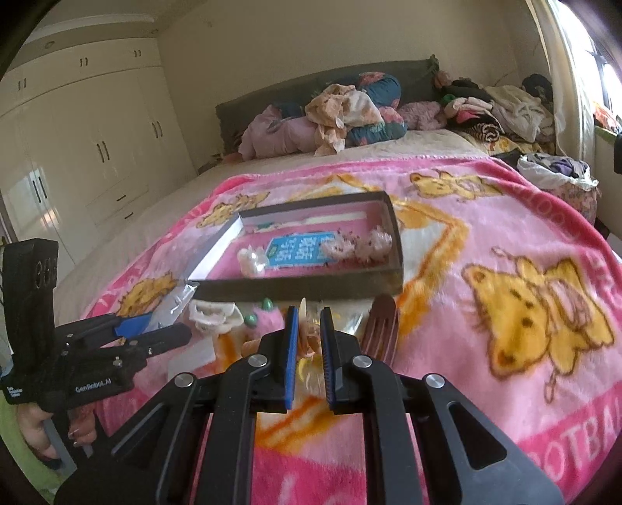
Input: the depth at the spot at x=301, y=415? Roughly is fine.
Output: 17 centimeters.
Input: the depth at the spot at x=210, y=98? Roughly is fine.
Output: 211 centimeters.
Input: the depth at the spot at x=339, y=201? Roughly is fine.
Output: 43 centimeters.
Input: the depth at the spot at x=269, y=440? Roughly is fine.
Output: 15 centimeters.
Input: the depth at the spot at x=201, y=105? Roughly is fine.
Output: 219 centimeters.
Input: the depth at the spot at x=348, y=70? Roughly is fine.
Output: 161 centimeters.
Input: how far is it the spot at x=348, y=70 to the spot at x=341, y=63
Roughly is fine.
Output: Straight line: 14 centimeters.
